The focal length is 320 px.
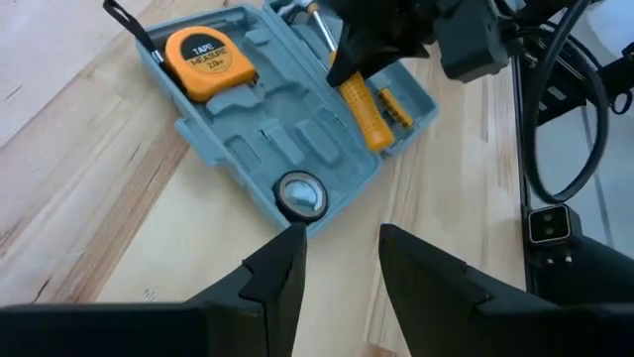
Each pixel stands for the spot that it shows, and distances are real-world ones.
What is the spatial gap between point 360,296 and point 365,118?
6.02 inches

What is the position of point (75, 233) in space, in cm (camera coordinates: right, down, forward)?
(-15.0, 3.2, 19.6)

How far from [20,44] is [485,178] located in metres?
0.467

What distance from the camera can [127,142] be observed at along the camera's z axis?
22.9cm

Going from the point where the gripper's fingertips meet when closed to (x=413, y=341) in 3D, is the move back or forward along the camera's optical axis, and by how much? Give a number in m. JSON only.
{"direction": "back", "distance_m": 0.028}

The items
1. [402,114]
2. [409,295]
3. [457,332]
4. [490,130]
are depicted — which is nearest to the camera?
[457,332]

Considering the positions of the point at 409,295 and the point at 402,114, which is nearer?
the point at 409,295

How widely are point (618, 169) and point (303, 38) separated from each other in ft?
10.147

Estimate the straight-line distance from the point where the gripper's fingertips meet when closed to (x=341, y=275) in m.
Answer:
0.167

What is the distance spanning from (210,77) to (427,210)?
0.802 feet

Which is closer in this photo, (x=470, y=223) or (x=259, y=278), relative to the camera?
(x=259, y=278)

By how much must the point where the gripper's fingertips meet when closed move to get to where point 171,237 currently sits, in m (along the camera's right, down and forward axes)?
(-0.112, 0.019, 0.110)

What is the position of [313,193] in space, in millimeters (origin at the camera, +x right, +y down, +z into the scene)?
(-5, 10, 264)

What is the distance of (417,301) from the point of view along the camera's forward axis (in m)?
0.078

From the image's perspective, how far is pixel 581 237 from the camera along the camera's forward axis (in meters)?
0.354

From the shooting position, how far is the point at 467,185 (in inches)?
15.10

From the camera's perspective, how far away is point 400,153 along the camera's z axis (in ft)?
1.159

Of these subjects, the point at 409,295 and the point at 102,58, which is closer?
the point at 409,295

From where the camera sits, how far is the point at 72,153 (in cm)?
21.1

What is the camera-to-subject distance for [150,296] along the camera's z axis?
20.1cm

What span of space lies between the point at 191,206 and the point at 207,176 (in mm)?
27

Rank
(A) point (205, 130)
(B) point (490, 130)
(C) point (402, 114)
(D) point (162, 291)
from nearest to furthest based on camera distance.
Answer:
(D) point (162, 291), (A) point (205, 130), (C) point (402, 114), (B) point (490, 130)

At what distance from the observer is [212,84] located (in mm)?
247

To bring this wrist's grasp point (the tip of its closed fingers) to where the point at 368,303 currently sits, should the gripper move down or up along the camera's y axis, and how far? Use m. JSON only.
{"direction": "down", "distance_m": 0.083}

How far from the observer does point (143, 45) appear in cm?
23.5

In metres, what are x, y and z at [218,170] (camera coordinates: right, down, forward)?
(-0.080, -0.009, 0.252)
